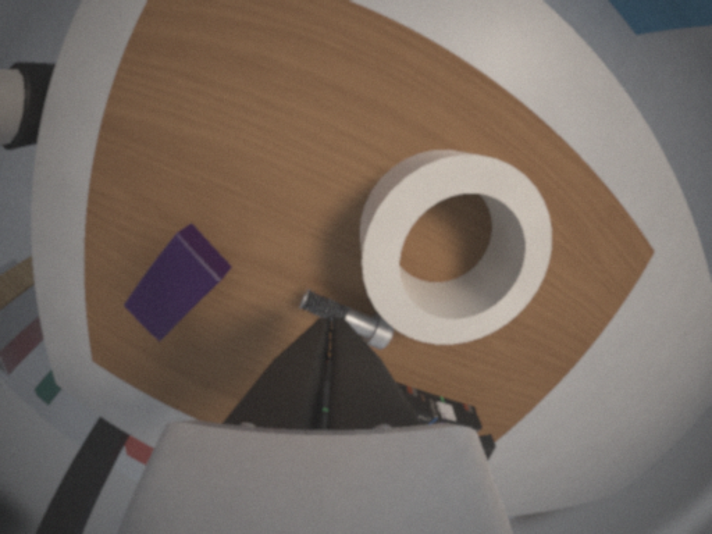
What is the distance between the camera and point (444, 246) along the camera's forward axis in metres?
0.205

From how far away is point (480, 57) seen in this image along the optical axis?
15.0 cm

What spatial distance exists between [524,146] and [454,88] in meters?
0.064

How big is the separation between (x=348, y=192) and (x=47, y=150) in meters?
0.288

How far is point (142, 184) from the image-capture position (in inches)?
7.06

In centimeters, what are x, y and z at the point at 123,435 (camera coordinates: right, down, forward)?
(-113.1, 82.0, 98.3)

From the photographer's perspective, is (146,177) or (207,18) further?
(146,177)

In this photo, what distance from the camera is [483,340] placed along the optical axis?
241 mm

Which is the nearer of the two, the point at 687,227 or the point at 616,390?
the point at 687,227

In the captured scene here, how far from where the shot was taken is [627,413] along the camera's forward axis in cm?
34.2

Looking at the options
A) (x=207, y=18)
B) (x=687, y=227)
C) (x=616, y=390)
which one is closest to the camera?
(x=207, y=18)

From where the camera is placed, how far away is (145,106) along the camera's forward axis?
155mm

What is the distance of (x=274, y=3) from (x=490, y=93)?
15.1 centimetres

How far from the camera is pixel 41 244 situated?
19.4cm

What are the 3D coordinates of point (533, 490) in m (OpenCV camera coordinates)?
(0.376, 0.474, 0.434)

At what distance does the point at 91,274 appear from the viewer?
8.24 inches

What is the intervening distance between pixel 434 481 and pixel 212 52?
23.3 cm
